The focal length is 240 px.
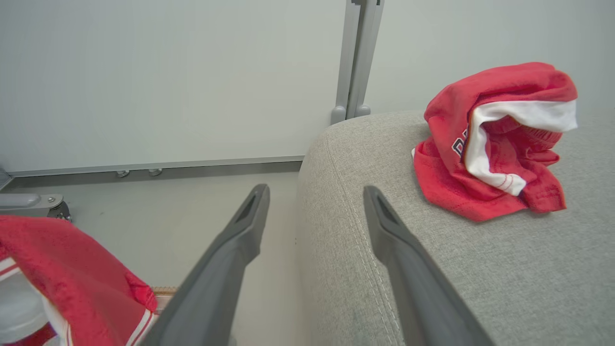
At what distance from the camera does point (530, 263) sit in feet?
0.545

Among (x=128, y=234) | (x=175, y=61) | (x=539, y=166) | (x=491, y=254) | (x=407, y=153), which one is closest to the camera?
(x=491, y=254)

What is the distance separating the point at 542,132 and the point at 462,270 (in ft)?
0.469

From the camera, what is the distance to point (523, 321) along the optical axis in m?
0.141

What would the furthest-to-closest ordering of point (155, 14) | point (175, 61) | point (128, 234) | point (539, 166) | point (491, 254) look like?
1. point (128, 234)
2. point (175, 61)
3. point (155, 14)
4. point (539, 166)
5. point (491, 254)

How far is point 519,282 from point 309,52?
0.575m

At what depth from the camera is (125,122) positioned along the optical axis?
61.0 centimetres

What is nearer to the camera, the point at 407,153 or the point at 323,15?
the point at 407,153

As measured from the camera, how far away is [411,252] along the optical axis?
7.3 cm

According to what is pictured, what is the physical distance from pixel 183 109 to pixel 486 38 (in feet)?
2.601

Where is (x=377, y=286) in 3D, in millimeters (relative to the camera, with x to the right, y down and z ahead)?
(58, 77, 189)

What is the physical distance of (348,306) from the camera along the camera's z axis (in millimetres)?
201

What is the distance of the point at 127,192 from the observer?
2.423 feet

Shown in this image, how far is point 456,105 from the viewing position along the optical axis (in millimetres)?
205

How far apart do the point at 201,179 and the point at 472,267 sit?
791mm

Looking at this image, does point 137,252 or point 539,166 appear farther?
point 137,252

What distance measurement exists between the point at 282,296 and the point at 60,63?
0.726m

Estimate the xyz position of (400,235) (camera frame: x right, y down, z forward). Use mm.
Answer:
(32, 15, 79)

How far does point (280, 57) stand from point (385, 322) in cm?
57.5

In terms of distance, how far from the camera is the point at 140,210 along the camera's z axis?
684mm

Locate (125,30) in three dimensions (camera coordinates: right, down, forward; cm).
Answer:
(-38.4, -34.2, 47.8)

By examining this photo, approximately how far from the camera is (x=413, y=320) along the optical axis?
2.43 inches

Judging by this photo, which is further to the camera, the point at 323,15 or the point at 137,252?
the point at 137,252
